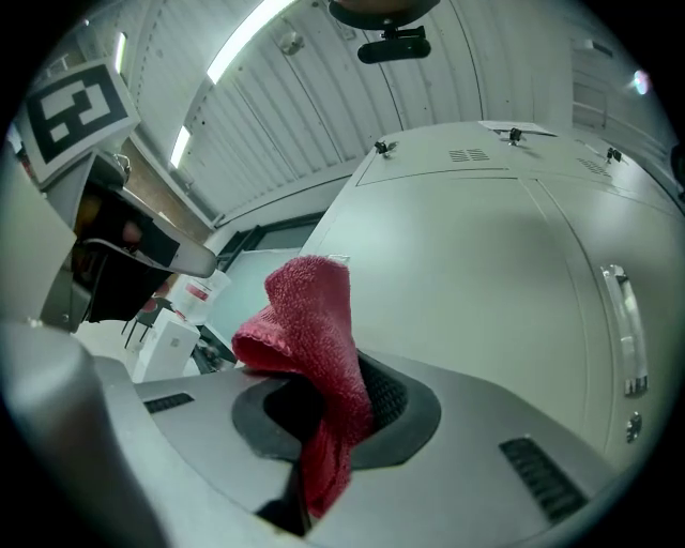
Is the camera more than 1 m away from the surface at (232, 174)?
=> yes
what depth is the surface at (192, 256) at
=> 0.12 m
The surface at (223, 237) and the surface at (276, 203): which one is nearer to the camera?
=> the surface at (276, 203)
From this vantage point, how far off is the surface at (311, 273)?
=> 0.07 m
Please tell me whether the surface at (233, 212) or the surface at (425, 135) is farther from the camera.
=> the surface at (233, 212)
